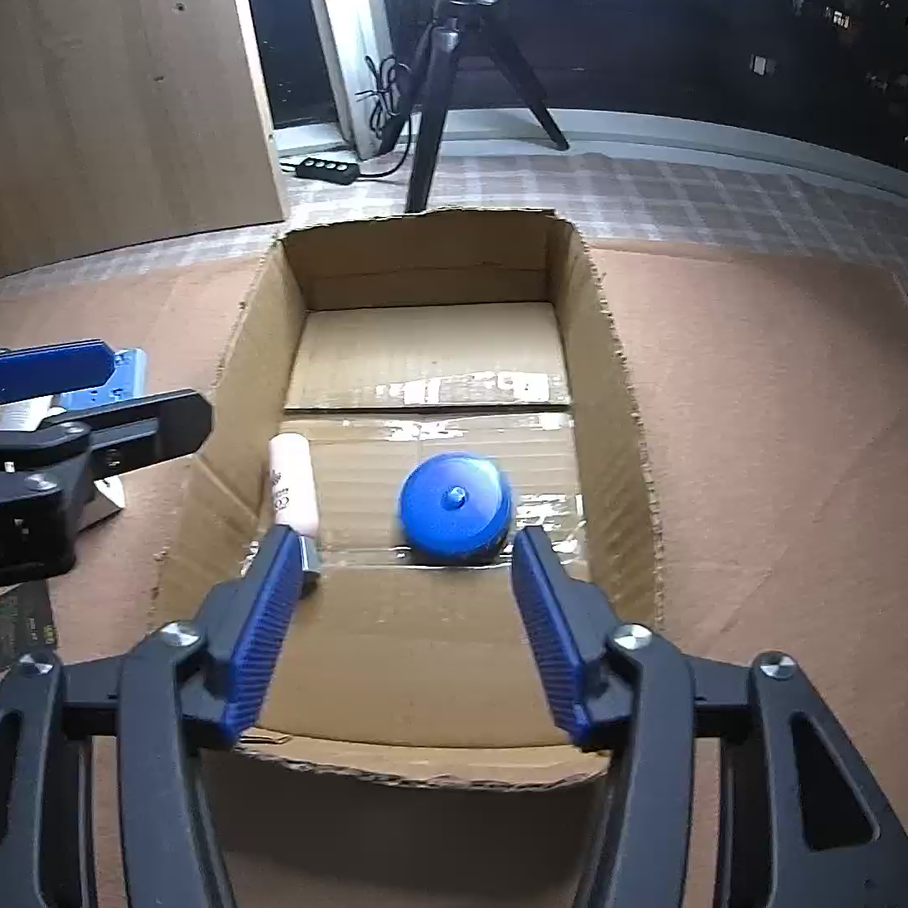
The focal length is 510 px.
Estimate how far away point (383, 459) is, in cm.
24.9
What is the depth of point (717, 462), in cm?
22.6
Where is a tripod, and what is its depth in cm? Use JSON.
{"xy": [459, 16], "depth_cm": 31.6}
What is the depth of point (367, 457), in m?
0.250
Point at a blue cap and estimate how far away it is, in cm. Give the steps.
Position in the image: (454, 505)
Edges: (399, 507), (513, 507)
Apparent size = 513 - 399 = 114 px
Actual size ~ 4.9 cm
Distance = focal length * actual size / apparent size = 510 * 4.9 / 114 = 21.9 cm
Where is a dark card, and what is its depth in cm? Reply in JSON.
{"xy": [12, 625], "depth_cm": 21.2}
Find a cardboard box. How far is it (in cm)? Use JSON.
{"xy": [436, 322], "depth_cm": 30.0}
